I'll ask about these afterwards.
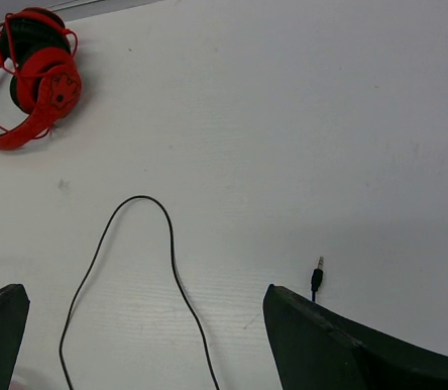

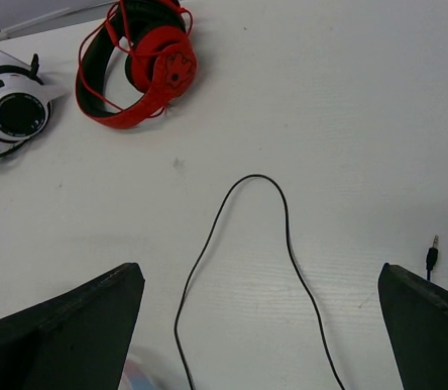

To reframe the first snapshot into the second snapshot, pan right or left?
left
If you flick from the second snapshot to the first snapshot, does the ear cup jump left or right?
left
